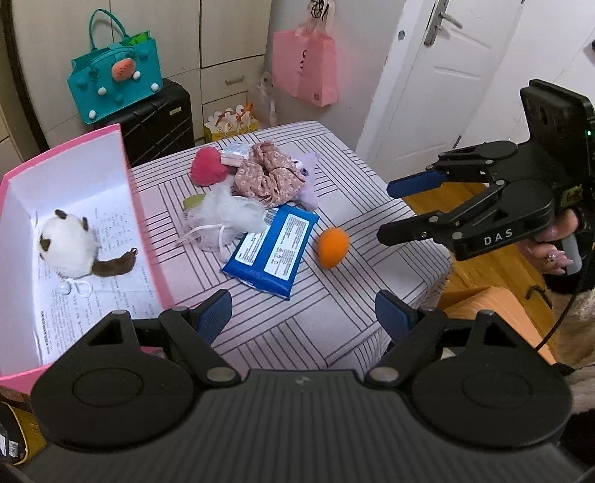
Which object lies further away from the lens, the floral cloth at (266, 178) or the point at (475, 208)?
the floral cloth at (266, 178)
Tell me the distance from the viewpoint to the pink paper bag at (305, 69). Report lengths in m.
0.915 m
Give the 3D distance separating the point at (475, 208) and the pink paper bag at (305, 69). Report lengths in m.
0.960 m
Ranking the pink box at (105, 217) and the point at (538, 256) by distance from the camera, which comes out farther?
the pink box at (105, 217)
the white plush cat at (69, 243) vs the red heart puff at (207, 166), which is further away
the red heart puff
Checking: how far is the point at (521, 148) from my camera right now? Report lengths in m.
0.180 m
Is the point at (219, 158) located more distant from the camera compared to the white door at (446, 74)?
nope
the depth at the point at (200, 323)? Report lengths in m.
0.109 m
